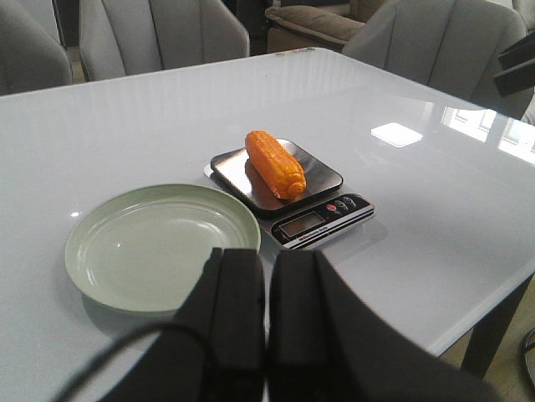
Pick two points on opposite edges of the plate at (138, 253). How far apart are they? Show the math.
Actual size ≈ 19.2 cm
Edge pixels: (87, 295), (225, 193)
Size in the image = √((225 - 87)² + (295 - 193)²) = 172 px
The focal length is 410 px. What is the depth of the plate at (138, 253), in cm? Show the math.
Depth = focal length · actual size / size in the image = 410 · 19.2 / 172 = 45.8 cm
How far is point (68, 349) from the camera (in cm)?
35.5
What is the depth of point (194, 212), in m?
0.504
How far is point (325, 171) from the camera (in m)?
0.550
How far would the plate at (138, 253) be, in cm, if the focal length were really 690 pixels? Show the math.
Depth = focal length · actual size / size in the image = 690 · 19.2 / 172 = 77.0 cm
